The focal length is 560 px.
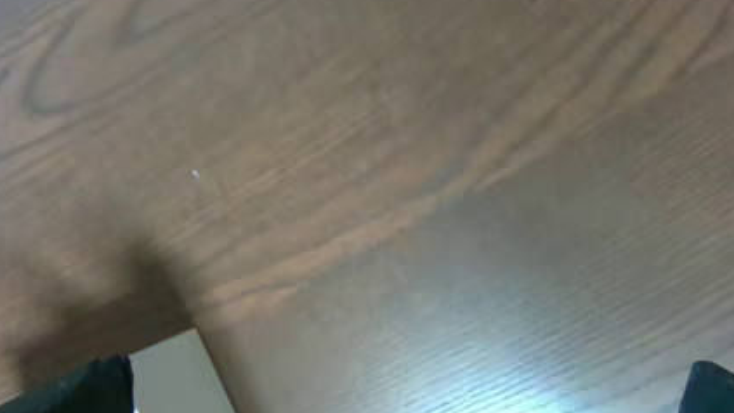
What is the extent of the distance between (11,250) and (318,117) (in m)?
0.30

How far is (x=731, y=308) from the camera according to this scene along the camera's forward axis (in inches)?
13.36

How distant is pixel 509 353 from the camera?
381 millimetres

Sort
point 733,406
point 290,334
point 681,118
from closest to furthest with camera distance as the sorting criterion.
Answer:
point 733,406 → point 681,118 → point 290,334

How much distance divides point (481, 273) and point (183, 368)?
0.23 metres

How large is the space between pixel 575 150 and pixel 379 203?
0.14 m

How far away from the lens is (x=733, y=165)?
0.34m

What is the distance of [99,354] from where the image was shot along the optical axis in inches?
18.79

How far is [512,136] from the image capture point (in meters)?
0.38

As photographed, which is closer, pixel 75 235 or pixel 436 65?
pixel 436 65

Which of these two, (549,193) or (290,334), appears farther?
(290,334)

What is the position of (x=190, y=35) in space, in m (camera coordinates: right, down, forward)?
(-0.136, -0.132, 0.443)

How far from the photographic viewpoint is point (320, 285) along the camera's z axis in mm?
419

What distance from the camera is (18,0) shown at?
0.49 m

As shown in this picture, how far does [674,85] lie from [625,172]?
62 mm

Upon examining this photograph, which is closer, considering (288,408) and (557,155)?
(557,155)

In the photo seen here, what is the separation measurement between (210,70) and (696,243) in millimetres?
365

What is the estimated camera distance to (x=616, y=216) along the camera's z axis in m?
0.36

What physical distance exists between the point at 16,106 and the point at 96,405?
491mm

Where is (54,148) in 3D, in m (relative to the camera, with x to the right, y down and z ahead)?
(-0.259, -0.049, 0.483)

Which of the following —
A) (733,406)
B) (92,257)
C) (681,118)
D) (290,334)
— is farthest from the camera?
(92,257)

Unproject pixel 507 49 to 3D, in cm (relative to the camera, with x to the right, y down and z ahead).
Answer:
(9.5, -10.6, 37.4)

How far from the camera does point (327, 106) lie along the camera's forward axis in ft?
1.35
